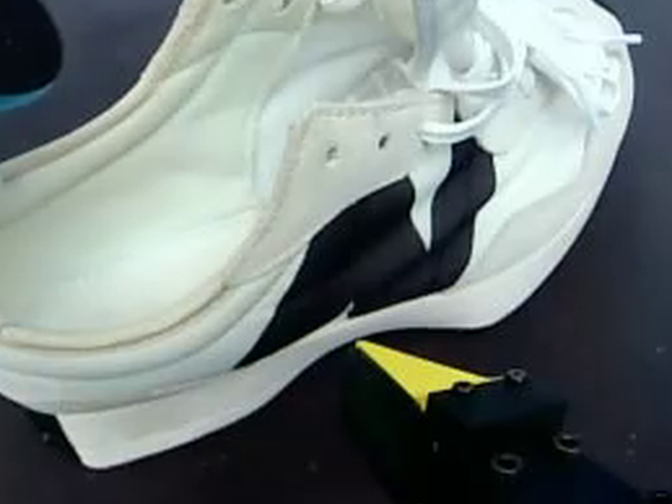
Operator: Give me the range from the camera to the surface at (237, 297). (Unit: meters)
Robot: Roughly 0.13 meters from the viewpoint.
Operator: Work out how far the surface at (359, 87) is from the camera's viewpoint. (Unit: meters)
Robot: Roughly 0.18 meters.
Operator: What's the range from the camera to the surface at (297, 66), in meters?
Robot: Maybe 0.17 meters.
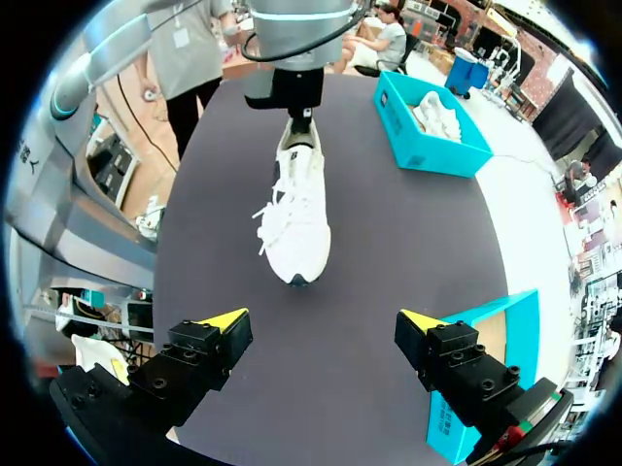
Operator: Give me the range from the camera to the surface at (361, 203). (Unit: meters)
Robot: Roughly 0.47 meters from the viewpoint.
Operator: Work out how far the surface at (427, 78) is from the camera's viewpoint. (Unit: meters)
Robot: Roughly 2.39 meters.
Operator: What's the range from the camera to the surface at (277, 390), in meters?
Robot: Maybe 0.32 meters.
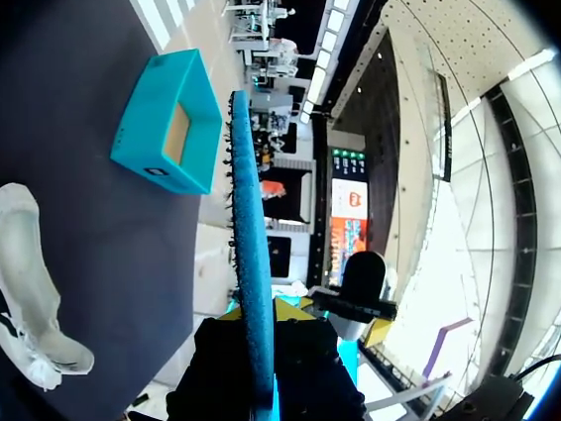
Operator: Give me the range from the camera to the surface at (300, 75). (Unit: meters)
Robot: Roughly 6.34 meters from the viewpoint.
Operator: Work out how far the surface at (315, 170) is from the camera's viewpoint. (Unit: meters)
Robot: Roughly 7.81 meters.
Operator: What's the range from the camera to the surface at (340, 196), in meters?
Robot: Maybe 7.30 meters.
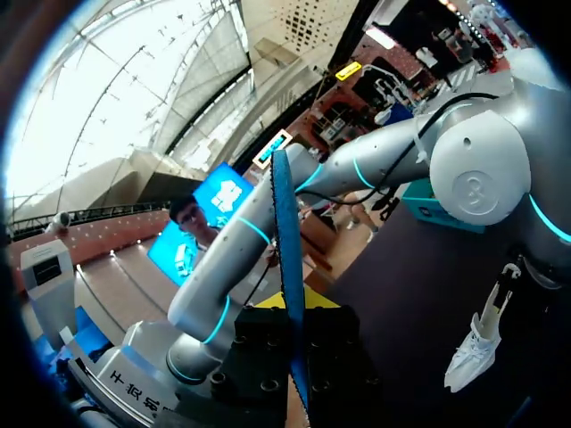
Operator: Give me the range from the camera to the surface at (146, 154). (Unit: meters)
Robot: Roughly 3.61 meters from the viewpoint.
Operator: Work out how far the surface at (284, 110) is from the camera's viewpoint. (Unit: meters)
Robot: Roughly 6.34 meters.
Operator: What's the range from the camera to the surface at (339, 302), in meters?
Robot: Maybe 0.80 meters.
